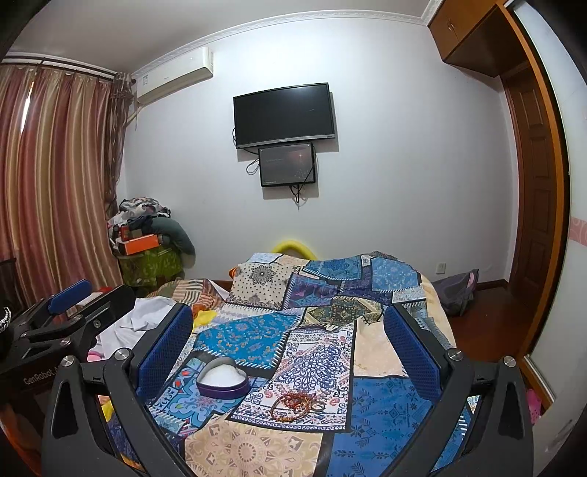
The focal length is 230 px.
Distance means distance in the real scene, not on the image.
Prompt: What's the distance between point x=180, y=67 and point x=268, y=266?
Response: 1916 millimeters or so.

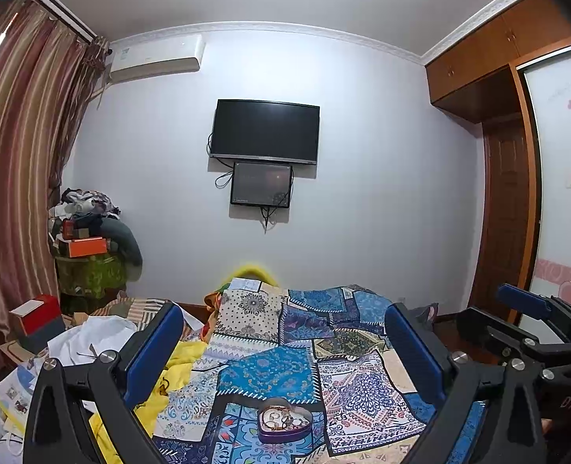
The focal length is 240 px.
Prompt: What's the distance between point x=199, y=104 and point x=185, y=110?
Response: 115 millimeters or so.

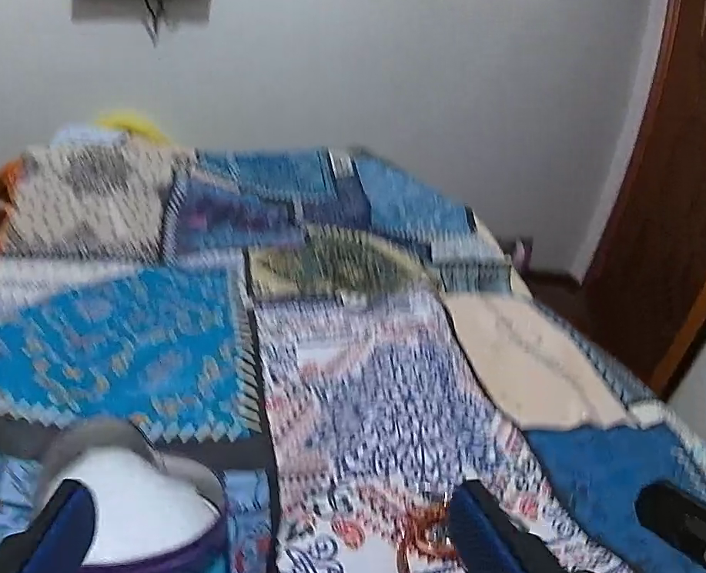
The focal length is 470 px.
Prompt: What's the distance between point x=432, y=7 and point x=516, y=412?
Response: 1540 millimeters or so.

